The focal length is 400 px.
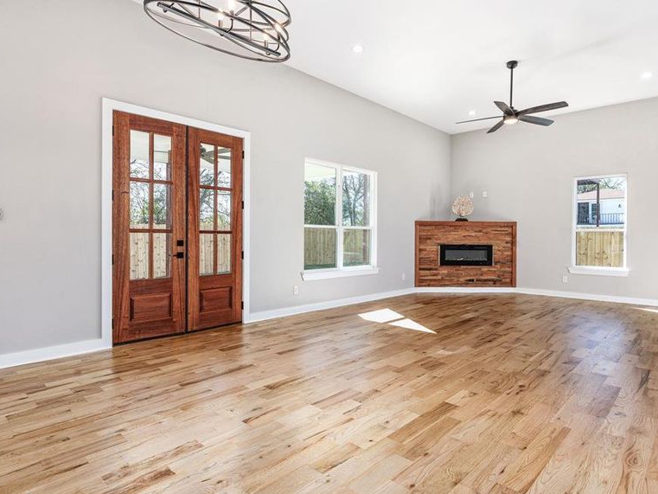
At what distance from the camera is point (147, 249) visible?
419 cm

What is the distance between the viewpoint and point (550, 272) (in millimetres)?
7389

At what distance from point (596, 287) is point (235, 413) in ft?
22.6

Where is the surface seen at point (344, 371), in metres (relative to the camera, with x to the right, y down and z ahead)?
(0.13, 1.00, 3.19)

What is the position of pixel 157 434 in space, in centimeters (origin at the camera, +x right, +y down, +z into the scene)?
(-92, 102, 222)

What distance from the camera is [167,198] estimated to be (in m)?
4.34

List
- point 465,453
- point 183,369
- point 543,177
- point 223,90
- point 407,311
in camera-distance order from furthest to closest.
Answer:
point 543,177 > point 407,311 > point 223,90 > point 183,369 > point 465,453

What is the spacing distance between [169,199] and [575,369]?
4171mm

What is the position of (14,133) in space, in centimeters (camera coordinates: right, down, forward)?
(-259, -94, 345)

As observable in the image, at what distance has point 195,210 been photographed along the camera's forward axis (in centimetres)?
452

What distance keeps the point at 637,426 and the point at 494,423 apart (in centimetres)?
81

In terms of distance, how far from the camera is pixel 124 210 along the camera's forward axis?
4.04 m

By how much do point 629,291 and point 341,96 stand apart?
5795 mm

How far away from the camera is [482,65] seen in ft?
17.1

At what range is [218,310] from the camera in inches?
188

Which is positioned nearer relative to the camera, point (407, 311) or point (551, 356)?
point (551, 356)

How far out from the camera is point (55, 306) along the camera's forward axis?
3.67 m

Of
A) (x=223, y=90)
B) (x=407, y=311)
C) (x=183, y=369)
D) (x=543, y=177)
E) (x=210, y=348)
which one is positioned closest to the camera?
(x=183, y=369)

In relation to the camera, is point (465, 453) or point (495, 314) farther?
point (495, 314)

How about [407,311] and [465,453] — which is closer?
[465,453]

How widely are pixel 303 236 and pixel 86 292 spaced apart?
9.04 ft

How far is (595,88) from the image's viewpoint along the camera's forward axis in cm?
593

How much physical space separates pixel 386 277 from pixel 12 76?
5591 millimetres
